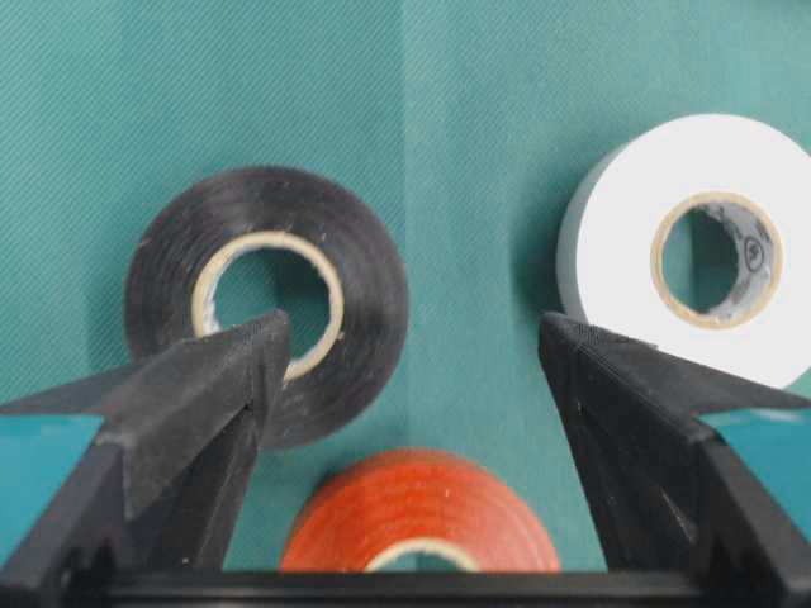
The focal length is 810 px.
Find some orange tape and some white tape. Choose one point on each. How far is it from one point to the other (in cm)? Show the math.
Orange tape: at (423, 513), depth ≈ 20.1 cm
White tape: at (620, 240), depth ≈ 20.7 cm
Difference across the image ≈ 8.5 cm
Depth difference = 20.7 - 20.1 = 0.6 cm
Distance = √(difference across the image² + depth difference²) = √(8.5² + 0.6²) = 8.5 cm
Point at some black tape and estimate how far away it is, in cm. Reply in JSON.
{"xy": [368, 266], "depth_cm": 20.0}
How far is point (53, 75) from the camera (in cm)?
21.0
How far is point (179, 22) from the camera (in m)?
0.214
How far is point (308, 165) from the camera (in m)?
0.218
